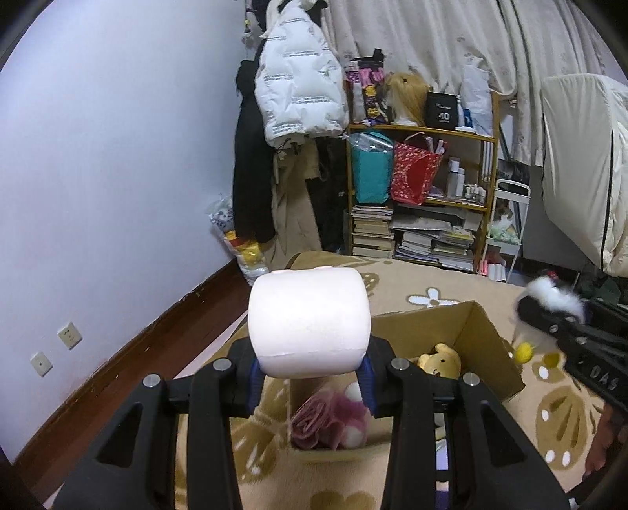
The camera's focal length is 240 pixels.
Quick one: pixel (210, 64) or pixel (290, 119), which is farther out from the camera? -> pixel (210, 64)
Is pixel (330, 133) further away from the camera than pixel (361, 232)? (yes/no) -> no
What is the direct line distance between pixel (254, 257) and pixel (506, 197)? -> ~123.3 centimetres
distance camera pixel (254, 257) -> ~116.8 centimetres
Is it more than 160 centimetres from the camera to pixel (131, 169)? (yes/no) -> no
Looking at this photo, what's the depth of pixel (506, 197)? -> ~78.9 centimetres
